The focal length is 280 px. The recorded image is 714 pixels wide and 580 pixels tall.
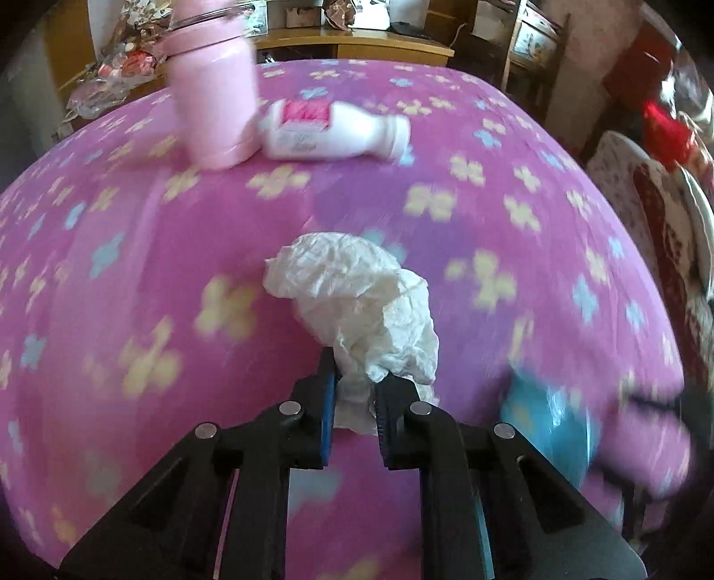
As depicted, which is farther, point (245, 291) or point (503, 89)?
point (503, 89)

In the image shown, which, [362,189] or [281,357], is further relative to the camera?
[362,189]

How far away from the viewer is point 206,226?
0.167 metres

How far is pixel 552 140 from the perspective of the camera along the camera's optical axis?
12.66 inches

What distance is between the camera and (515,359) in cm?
13.9

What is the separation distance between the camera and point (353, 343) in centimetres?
9.9

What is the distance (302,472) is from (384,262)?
0.103m

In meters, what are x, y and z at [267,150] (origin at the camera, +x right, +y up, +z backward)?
(-0.065, 0.108, -0.183)

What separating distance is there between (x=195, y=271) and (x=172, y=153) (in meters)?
0.169

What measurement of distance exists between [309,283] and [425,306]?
48mm

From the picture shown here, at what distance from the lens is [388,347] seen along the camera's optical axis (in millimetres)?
94

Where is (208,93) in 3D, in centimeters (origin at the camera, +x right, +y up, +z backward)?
(-10.2, 13.9, -13.5)

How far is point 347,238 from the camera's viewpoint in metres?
0.124

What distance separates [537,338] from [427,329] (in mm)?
97

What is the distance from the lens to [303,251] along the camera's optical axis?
12.3 cm

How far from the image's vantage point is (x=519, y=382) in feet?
0.434

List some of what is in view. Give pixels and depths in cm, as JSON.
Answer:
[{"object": "crumpled tissue", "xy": [362, 304], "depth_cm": 10.4}, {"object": "pink bottle", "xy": [214, 98], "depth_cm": 14.1}]

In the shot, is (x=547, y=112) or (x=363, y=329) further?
(x=547, y=112)
